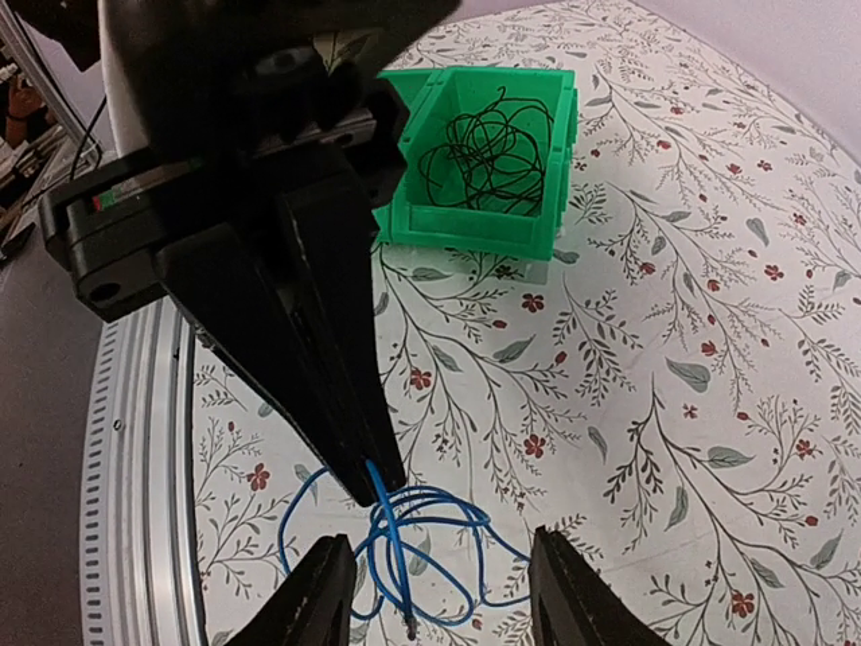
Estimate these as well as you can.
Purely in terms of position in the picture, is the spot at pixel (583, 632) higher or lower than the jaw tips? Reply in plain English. The spot at pixel (583, 632) is lower in the picture.
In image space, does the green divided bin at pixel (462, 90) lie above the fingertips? Yes.
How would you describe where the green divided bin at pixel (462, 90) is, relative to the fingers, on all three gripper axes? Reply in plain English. 2.8 centimetres to the right, 11.4 centimetres up and 38.2 centimetres forward to reach the green divided bin at pixel (462, 90).
